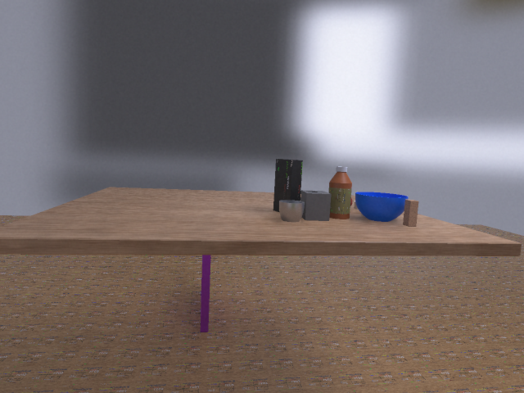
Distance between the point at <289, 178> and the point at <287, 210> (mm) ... 143 millimeters
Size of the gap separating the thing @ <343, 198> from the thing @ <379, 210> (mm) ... 13 millimeters
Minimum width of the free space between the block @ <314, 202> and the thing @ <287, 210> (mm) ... 8 millimeters
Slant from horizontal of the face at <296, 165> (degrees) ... 90°
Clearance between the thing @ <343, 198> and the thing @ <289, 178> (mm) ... 78 millimeters
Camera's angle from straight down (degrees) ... 83°
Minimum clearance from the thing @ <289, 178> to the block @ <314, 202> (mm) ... 12 millimeters
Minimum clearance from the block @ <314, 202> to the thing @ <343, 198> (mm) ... 13 millimeters
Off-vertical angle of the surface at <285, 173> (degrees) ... 0°
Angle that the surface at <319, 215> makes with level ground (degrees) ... 90°
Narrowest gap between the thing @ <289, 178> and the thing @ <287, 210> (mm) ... 52 millimeters
